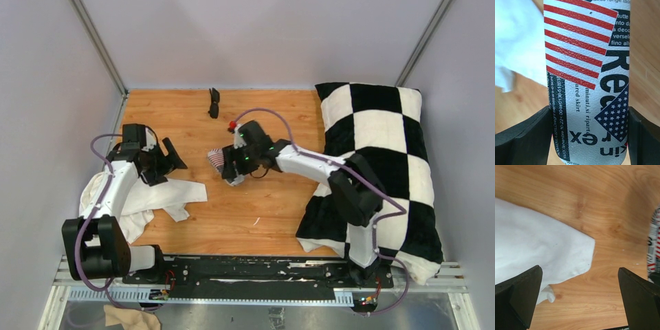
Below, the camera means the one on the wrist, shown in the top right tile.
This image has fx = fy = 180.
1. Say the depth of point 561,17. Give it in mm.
114 mm
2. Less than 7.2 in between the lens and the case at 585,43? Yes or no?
yes
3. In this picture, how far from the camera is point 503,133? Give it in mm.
93 mm
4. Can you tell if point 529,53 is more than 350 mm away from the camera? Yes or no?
no
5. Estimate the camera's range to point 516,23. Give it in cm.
26.9 cm
